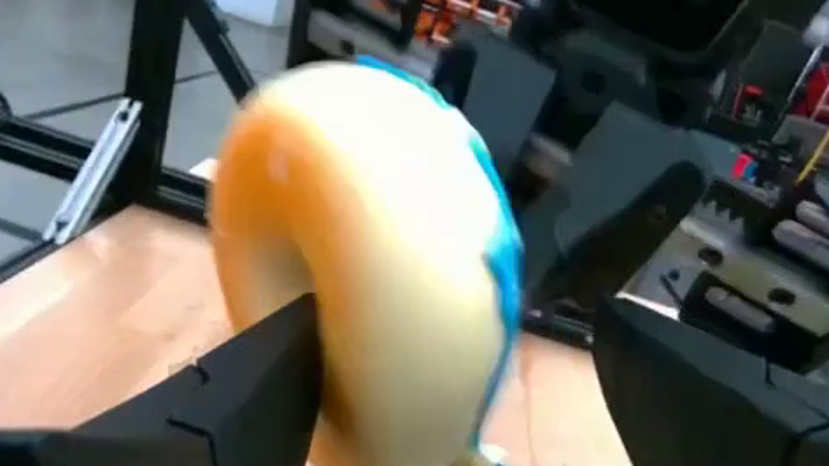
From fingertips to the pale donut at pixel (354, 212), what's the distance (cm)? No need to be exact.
3
